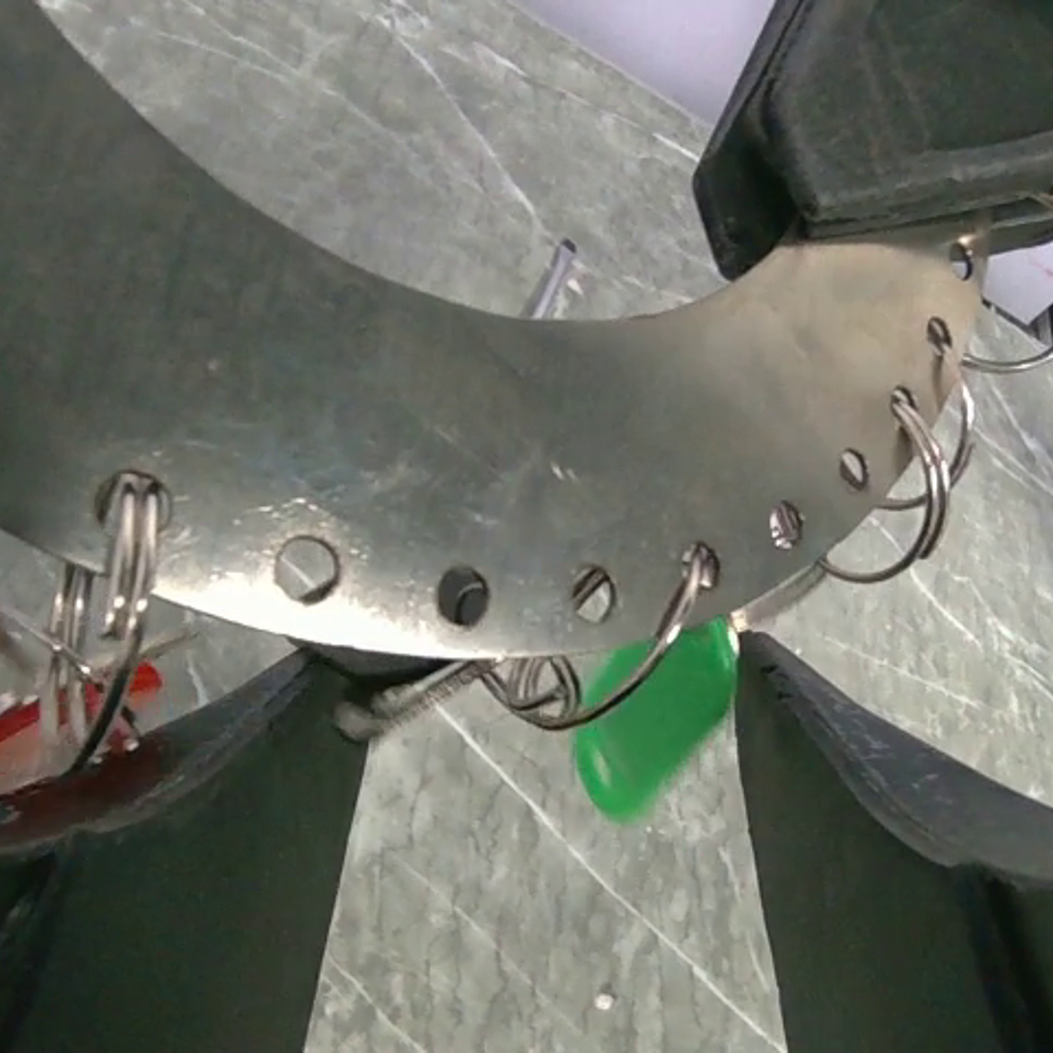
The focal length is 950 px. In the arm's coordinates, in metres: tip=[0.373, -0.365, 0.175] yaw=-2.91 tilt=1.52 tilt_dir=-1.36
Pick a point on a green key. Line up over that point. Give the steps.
Green key: pixel (657, 720)
Spot straight below the gripper: (553, 643)
Gap right in the picture: about 0.012 m
Gap up in the picture: about -0.016 m
Picture right, in the arm's axes = (cos(yaw), sin(yaw)) = (cos(-2.91), sin(-2.91)) = (-0.973, -0.230)
Picture up, in the arm's axes = (-sin(yaw), cos(yaw)) = (0.230, -0.973)
Move = gap right * picture right + gap up * picture up = 0.012 * (-0.973, -0.230) + (-0.016) * (0.230, -0.973) = (-0.015, 0.013) m
New position = tip + move = (0.373, -0.365) + (-0.015, 0.013) = (0.358, -0.352) m
Distance to move = sqrt((-0.015)^2 + 0.013^2) = 0.01985 m
Lined up before the move (within 0.02 m)? 0.01985 < 0.02, so yes
